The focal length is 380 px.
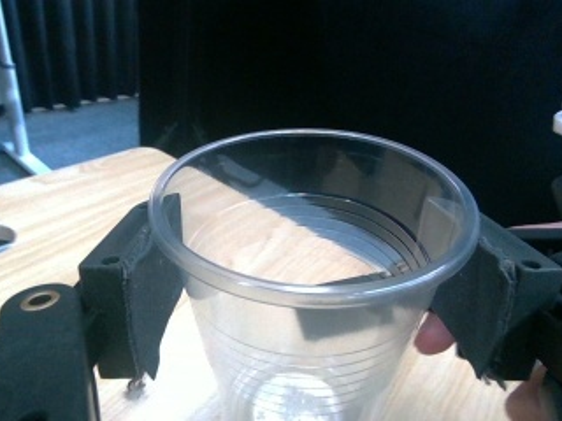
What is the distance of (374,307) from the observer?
0.221ft

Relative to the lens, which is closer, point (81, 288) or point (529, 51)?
point (81, 288)

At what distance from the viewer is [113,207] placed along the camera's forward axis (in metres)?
0.400

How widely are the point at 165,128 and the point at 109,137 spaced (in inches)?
23.02

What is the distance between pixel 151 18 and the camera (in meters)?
1.278

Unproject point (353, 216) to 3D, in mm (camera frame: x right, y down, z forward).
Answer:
(26, 2, 141)

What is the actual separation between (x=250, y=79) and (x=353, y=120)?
414mm

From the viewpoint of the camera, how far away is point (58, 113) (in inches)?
78.94

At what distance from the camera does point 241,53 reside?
4.273ft

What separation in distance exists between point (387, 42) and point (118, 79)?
1.824m

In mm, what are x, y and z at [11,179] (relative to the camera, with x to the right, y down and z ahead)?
(-1045, -119, 1426)

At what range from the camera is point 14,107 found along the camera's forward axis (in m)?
1.405

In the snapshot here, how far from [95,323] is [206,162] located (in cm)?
5.7

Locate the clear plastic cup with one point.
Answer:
(315, 290)

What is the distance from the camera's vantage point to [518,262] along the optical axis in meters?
0.074

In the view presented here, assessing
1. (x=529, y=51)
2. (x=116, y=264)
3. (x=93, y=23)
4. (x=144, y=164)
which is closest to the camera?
(x=116, y=264)

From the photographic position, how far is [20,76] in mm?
1836

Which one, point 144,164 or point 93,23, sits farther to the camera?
point 93,23
